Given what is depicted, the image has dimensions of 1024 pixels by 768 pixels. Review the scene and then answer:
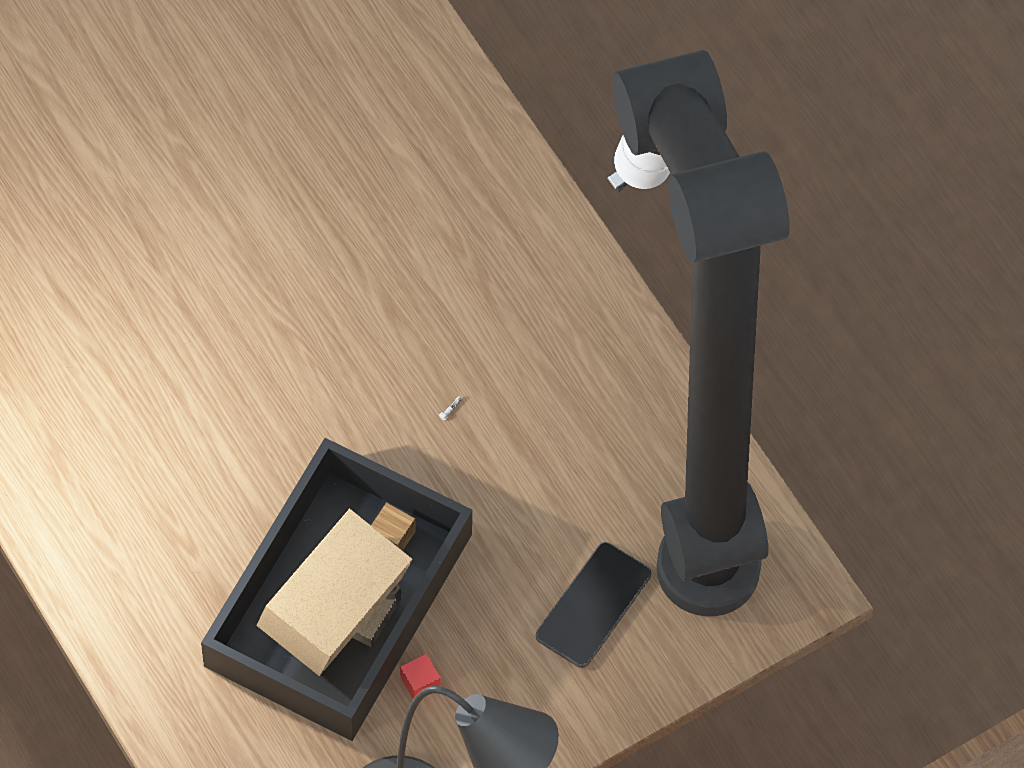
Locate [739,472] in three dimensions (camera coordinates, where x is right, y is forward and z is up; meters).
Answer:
(0.258, 4.713, -0.101)

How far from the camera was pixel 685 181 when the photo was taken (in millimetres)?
4294

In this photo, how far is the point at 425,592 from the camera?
16.006 ft

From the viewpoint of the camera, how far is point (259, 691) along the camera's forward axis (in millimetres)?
4884

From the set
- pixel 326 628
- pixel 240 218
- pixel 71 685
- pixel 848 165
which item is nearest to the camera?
pixel 326 628

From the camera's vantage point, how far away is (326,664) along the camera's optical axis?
4820mm

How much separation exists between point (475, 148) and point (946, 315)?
1.080m

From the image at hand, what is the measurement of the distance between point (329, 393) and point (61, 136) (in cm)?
49.3

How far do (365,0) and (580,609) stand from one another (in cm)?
88.6

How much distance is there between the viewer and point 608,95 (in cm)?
618.4

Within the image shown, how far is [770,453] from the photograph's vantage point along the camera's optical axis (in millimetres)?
5934

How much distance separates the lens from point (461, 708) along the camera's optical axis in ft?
14.613

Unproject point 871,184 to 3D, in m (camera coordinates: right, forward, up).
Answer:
(0.531, 6.128, 0.295)

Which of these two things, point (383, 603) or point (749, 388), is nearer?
point (749, 388)

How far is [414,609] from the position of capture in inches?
191.51

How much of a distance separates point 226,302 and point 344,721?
0.595 m

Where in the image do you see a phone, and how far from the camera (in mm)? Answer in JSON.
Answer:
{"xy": [593, 604], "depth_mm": 4944}

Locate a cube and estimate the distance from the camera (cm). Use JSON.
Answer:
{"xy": [395, 525], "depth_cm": 494.5}
